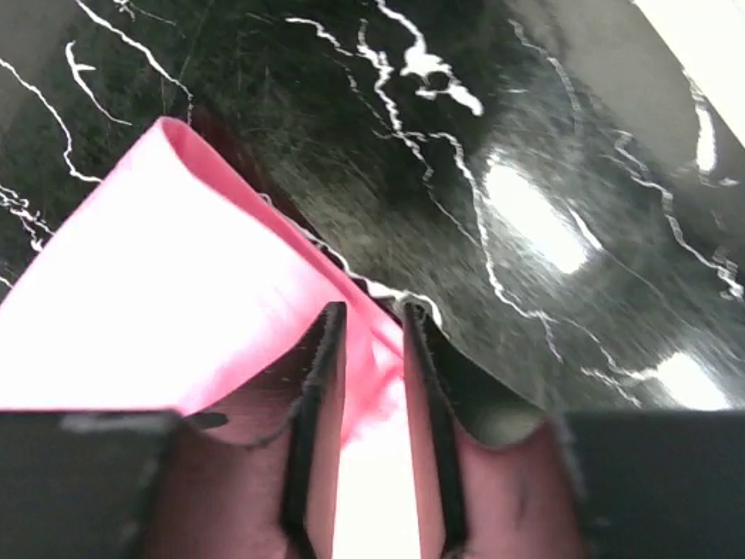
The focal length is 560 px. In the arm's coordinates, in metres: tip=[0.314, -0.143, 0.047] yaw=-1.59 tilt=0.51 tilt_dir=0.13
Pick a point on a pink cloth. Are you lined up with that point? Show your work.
Pink cloth: at (177, 285)
Where the gripper would land: (383, 267)
Gap right in the picture ≈ -0.064 m
Gap up in the picture ≈ -0.002 m
Picture right, in the arm's axes = (cos(yaw), sin(yaw)) = (cos(-1.59), sin(-1.59)) = (-0.019, -1.000)
Picture up, in the arm's axes = (-sin(yaw), cos(yaw)) = (1.000, -0.019)
Move = gap right * picture right + gap up * picture up = -0.064 * (-0.019, -1.000) + (-0.002) * (1.000, -0.019) = (-0.001, 0.064) m
Target = tip + move = (0.314, -0.143) + (-0.001, 0.064) = (0.313, -0.079) m
Distance to move = sqrt((-0.001)^2 + 0.064^2) = 0.064 m
Lined up (within 0.02 m)? 0.064 >= 0.02, so no
